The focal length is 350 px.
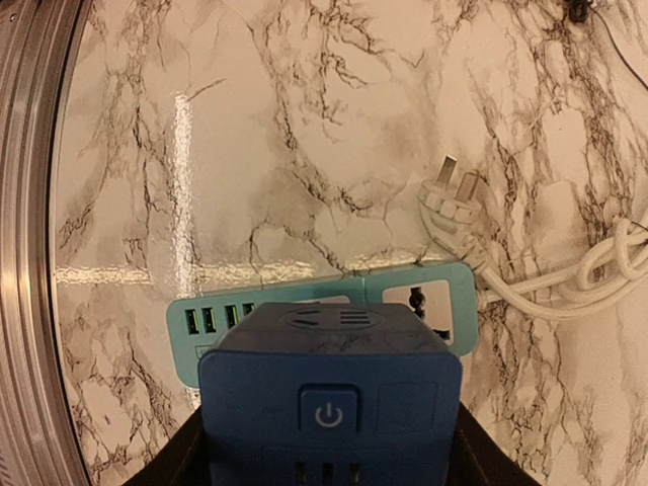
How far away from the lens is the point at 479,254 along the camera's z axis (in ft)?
0.566

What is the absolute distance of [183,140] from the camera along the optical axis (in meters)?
0.202

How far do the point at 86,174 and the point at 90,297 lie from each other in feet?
0.277

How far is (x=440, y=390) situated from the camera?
68 mm

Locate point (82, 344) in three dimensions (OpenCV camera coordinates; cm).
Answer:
(-16.4, 7.3, 20.0)

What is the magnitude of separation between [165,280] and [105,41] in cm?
19.5

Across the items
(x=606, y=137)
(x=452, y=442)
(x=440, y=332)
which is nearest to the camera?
(x=452, y=442)

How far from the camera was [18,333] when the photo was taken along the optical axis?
0.667 ft

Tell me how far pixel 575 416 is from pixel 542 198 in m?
0.162

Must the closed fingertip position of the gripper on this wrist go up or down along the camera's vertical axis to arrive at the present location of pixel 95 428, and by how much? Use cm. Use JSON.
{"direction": "down", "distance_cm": 8.8}

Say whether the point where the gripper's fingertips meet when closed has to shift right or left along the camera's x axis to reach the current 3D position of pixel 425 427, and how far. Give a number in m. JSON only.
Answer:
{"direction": "right", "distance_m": 0.023}

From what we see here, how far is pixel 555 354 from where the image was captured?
186 millimetres

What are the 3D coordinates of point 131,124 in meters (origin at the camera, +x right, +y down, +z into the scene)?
(-0.124, -0.078, 0.204)

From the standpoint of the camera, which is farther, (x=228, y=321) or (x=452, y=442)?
(x=228, y=321)

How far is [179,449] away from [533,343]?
0.690 ft

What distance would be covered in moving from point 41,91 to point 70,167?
0.090m

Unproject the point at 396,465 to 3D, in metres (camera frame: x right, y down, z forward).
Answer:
(0.019, 0.052, 0.068)

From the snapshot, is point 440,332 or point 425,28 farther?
point 425,28

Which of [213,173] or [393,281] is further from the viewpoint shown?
[213,173]

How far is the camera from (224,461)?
70 mm

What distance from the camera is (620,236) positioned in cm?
14.9

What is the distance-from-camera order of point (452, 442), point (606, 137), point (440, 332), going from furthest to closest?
1. point (606, 137)
2. point (440, 332)
3. point (452, 442)

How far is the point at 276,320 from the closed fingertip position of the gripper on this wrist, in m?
0.032

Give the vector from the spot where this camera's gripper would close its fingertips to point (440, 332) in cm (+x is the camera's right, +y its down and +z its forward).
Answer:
(6.1, -0.6, 6.8)

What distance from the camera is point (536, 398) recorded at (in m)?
0.186

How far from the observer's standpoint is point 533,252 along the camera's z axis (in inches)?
7.47

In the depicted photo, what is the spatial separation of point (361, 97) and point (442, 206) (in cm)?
8.4
